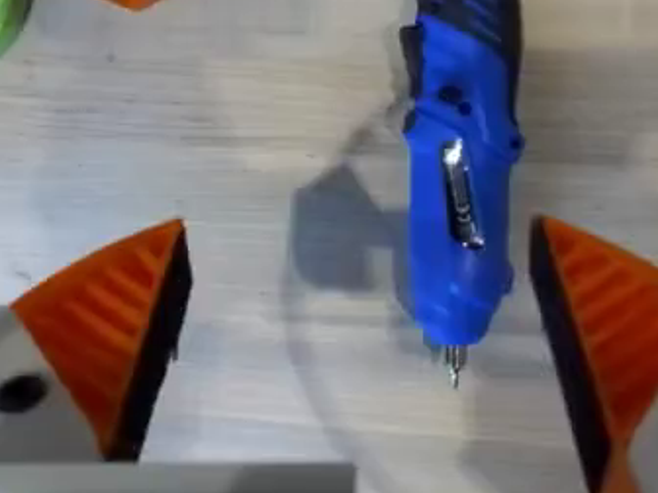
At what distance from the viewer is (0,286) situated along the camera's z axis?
39.9 cm

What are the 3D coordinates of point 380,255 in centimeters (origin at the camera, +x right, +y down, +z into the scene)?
(2.7, 0.4, 37.0)

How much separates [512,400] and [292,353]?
11.6cm

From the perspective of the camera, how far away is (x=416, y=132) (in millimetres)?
322

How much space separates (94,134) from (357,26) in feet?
0.49

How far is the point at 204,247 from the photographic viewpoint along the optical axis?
38.1 cm

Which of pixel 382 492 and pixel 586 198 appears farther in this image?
pixel 382 492

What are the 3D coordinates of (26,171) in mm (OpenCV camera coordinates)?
(-162, -41, 386)

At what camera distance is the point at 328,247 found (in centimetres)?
37.2

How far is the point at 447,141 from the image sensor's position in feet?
1.04

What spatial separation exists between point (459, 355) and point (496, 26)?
6.42 inches

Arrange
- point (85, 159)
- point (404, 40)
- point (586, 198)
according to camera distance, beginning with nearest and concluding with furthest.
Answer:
1. point (404, 40)
2. point (586, 198)
3. point (85, 159)

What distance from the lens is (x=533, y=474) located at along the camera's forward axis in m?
0.38

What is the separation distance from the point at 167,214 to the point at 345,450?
0.16m

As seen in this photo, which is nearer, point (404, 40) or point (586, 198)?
point (404, 40)

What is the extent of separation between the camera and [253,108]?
0.37 meters

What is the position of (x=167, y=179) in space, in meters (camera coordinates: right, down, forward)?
(-0.085, -0.036, 0.377)

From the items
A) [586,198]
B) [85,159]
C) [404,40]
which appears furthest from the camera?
[85,159]

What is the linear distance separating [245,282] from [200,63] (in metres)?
0.12

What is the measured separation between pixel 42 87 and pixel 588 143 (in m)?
0.28

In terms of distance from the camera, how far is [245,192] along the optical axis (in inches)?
14.69

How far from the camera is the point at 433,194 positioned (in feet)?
1.05
